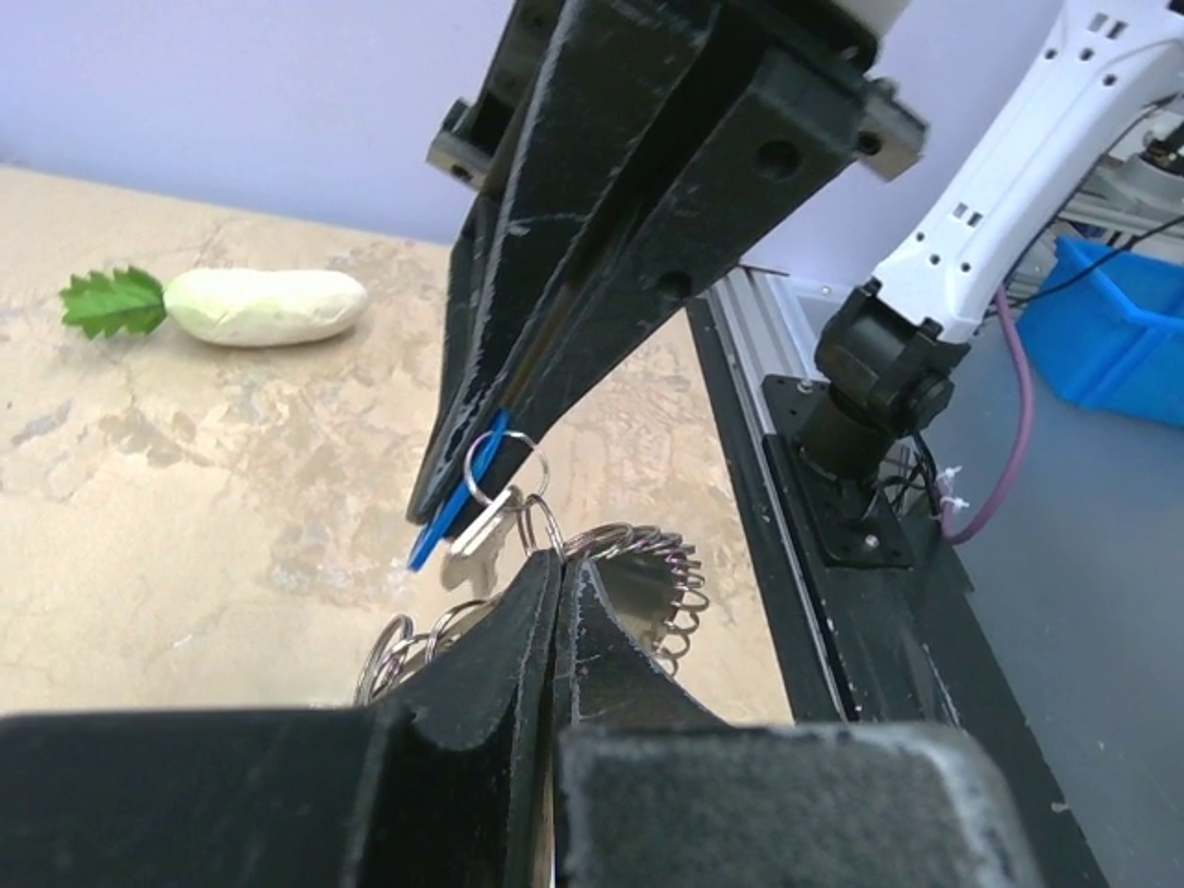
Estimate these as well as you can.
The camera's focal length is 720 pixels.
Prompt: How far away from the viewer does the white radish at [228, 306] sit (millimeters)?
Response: 472 millimeters.

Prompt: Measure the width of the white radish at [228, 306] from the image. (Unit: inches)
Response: 2.0 inches.

